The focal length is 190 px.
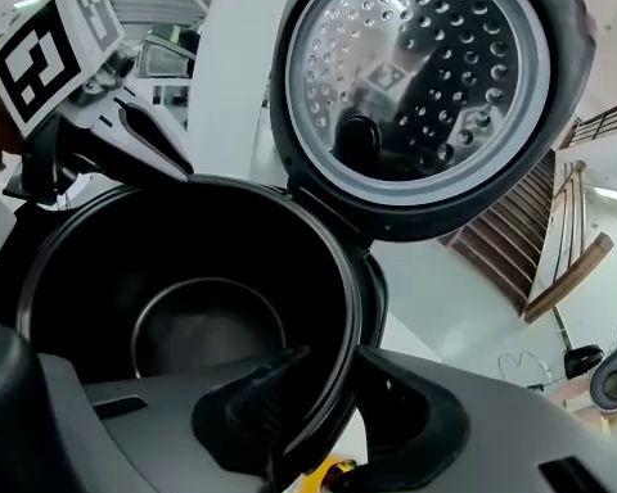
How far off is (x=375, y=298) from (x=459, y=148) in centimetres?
13.3

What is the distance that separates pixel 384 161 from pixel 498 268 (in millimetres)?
2622

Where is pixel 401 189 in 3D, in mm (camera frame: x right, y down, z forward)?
(75, -48, 143)

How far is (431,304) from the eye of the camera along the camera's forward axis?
1.259 metres

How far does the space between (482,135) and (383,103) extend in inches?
3.14

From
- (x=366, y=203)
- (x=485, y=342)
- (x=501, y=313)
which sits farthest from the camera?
(x=501, y=313)

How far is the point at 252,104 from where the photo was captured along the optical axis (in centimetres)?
70.3

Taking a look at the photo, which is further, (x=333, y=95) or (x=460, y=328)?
(x=460, y=328)

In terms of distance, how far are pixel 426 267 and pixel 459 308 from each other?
0.472 metres

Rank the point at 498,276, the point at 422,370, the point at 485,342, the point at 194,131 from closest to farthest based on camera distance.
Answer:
the point at 422,370
the point at 194,131
the point at 485,342
the point at 498,276

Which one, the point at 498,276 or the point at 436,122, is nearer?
the point at 436,122

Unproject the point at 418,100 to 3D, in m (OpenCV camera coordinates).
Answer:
(0.077, -0.109, 0.108)

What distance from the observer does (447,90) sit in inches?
3.54

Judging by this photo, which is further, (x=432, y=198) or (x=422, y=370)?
(x=432, y=198)

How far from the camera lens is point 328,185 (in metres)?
0.189

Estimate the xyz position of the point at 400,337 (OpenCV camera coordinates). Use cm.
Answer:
(18.8, 19.0, 35.0)

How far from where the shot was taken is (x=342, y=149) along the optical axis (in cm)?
17.2

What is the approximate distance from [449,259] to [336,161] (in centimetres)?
214.2

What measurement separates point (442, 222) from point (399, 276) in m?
1.454

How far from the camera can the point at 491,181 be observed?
0.086m

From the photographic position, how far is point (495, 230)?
1.813 meters

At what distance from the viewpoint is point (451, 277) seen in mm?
1535

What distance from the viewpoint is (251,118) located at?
29.36 inches
